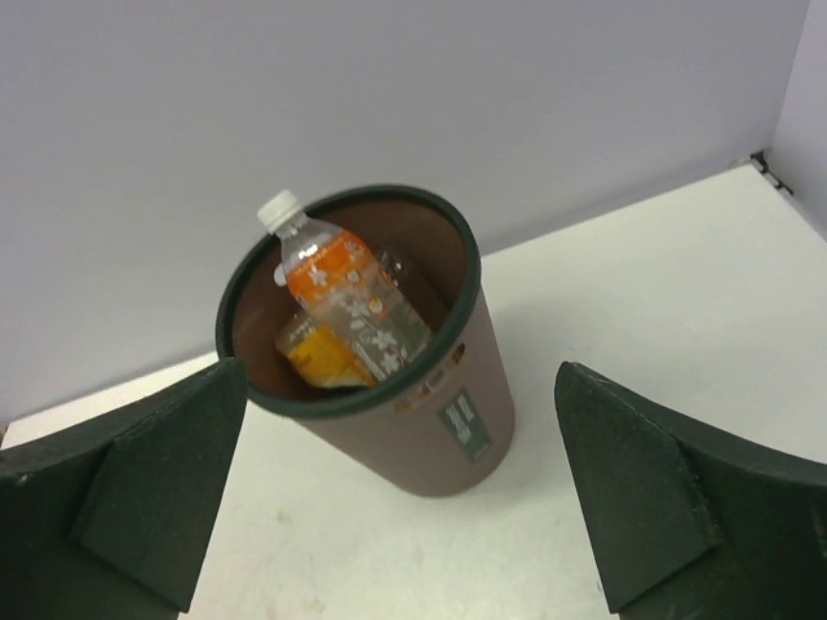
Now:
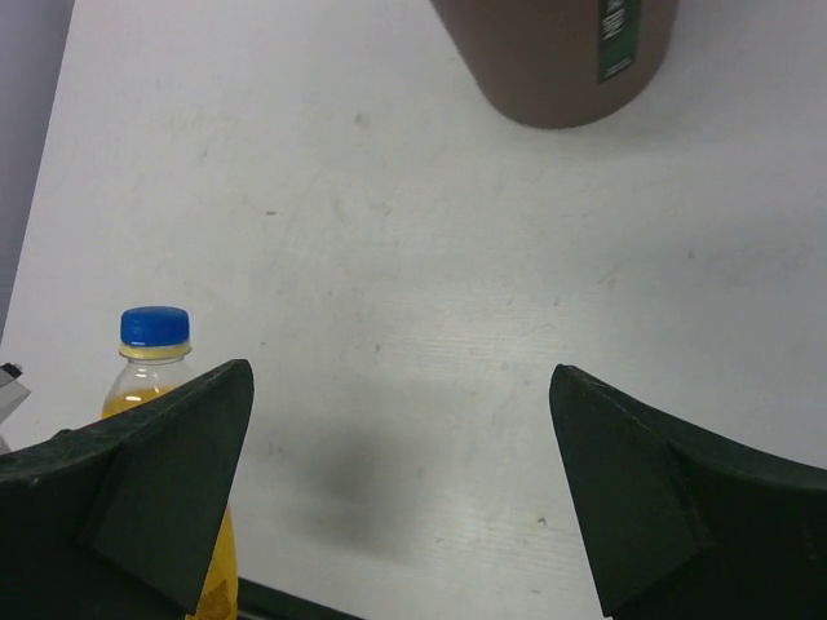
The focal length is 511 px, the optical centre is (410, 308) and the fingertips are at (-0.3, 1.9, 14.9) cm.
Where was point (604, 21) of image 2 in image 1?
[458, 436]
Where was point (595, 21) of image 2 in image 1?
[450, 439]
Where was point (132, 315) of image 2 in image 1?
out of view
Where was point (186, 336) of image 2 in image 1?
out of view
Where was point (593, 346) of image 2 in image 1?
out of view
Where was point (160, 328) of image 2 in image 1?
out of view
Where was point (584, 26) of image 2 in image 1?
[444, 443]
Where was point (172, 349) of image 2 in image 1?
out of view
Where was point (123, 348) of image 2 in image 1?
out of view
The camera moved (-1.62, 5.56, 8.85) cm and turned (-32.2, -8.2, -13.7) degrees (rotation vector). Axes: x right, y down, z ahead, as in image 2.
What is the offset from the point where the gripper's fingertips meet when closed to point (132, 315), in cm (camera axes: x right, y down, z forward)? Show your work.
Match in image 1: out of view, so can't triangulate
Estimated depth ≈ 23.4 cm
Right of the camera ≈ -12.9 cm
Down from the camera ≈ 0.3 cm
From the fingertips = (right, down, depth) - fingertips = (-12.9, 0.3, 23.4) - (-0.3, 1.9, 14.9) = (-12.6, -1.6, 8.5) cm
Between the fingers? no
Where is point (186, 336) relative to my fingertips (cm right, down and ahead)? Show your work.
Match in image 1: out of view, so can't triangulate
Estimated depth ≈ 24.7 cm
Right of the camera = (x - centre x) * depth / focal length = (186 - 410) * 24.7 / 511 = -10.8 cm
Down from the camera = (y - centre y) * depth / focal length = (336 - 308) * 24.7 / 511 = 1.4 cm
From the fingertips = (right, down, depth) - fingertips = (-10.8, 1.4, 24.7) - (-0.3, 1.9, 14.9) = (-10.5, -0.5, 9.8) cm
Between the fingers? no
